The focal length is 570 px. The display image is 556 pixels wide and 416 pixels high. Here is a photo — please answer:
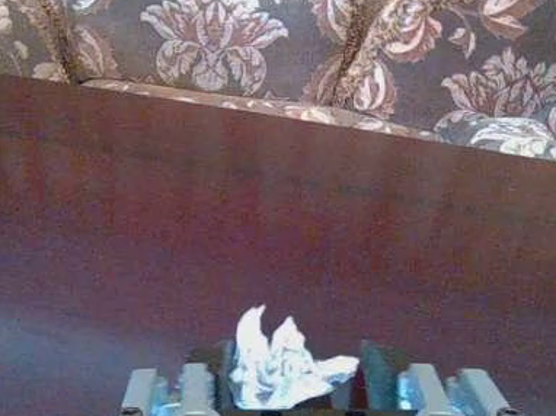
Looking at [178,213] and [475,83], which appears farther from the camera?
[475,83]

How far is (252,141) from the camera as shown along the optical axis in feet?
1.159

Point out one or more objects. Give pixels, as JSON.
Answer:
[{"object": "scrap", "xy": [281, 364]}]

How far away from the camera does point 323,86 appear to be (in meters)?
1.302

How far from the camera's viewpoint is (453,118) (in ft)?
3.990

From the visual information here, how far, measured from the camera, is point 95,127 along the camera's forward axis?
0.352 metres

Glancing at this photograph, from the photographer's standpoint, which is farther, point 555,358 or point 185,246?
point 185,246

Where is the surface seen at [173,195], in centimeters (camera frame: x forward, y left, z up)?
(30.1, 5.5, 0.6)

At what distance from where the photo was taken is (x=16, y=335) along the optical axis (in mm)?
221

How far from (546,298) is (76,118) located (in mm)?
288

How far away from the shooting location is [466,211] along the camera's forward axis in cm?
31.2

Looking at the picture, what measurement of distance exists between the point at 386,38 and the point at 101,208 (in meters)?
1.060

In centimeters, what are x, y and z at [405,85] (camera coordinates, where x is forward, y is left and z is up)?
(122.5, -27.1, 26.2)

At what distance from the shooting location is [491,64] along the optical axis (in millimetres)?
1185

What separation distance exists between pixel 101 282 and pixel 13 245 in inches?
1.96

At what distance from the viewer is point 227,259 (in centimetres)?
26.4

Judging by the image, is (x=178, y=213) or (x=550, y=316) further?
(x=178, y=213)

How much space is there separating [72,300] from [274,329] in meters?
0.086
